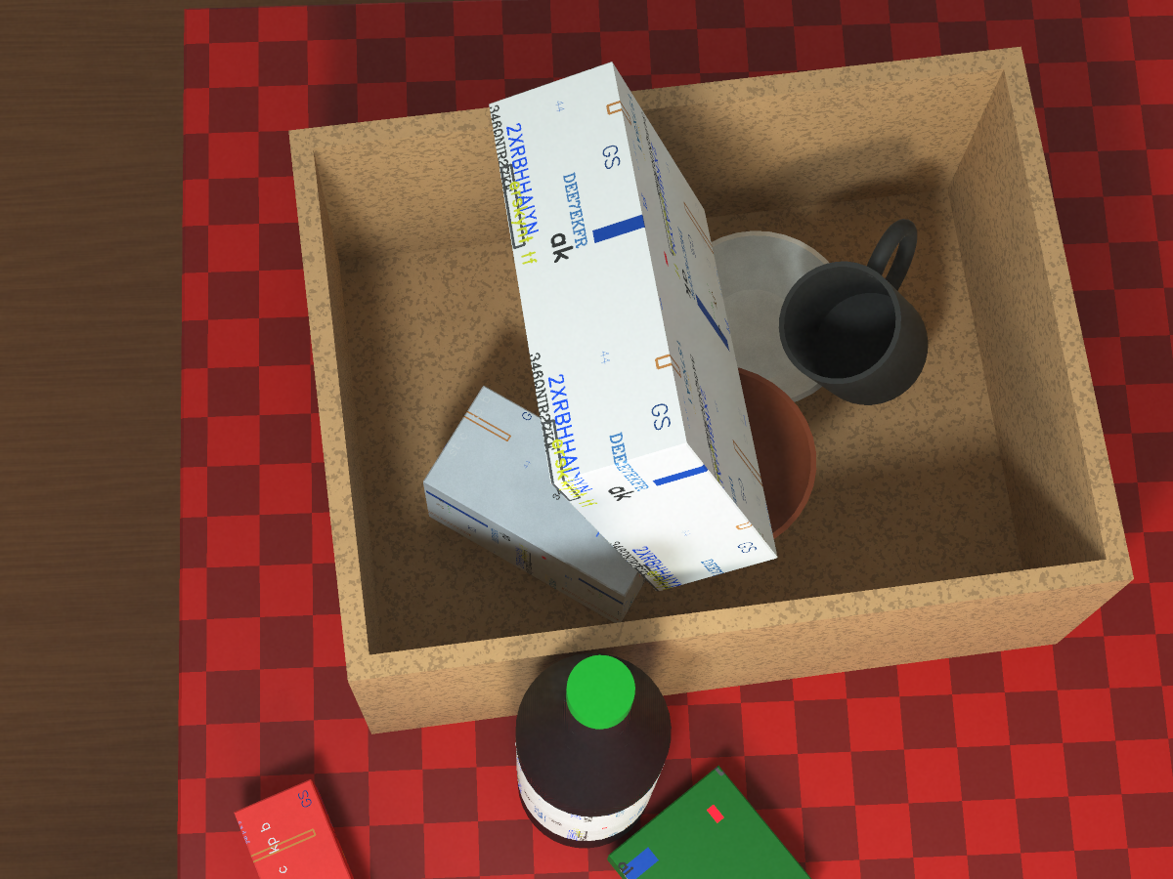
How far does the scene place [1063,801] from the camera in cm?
124.7

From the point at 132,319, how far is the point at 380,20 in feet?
2.73

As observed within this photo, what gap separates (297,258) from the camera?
4.361ft

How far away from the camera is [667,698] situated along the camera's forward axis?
1.26 metres

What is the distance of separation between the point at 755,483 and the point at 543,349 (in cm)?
15.4

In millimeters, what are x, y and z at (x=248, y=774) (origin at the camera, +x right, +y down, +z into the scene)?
(-191, 190, 1240)

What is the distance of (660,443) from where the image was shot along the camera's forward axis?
990 millimetres

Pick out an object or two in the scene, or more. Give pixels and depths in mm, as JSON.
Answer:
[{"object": "bottle", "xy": [589, 748], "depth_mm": 1013}]

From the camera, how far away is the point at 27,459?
2090 mm

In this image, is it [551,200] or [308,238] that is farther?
[308,238]

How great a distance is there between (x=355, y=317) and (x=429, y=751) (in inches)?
10.45

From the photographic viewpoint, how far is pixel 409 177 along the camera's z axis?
1.22 meters

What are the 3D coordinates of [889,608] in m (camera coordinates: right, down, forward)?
(0.152, 0.085, 1.103)

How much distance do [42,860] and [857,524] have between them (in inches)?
39.80

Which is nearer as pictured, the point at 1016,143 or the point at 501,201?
the point at 1016,143

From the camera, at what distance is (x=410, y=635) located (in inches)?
49.68

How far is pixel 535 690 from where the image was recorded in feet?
3.48

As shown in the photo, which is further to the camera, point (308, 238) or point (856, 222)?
point (856, 222)
